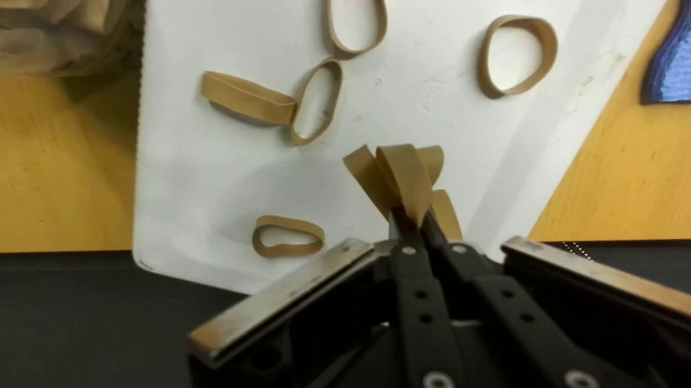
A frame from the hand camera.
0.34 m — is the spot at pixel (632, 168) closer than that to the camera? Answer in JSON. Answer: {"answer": false}
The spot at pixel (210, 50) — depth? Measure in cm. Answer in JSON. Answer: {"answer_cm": 22.9}
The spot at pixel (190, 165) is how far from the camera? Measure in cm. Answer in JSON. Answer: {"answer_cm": 25.9}
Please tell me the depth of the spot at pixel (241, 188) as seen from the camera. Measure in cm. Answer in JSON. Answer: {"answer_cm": 26.8}
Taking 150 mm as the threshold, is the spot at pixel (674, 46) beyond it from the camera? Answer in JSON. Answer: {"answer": true}
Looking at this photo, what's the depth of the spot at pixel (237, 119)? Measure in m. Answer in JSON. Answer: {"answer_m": 0.247}
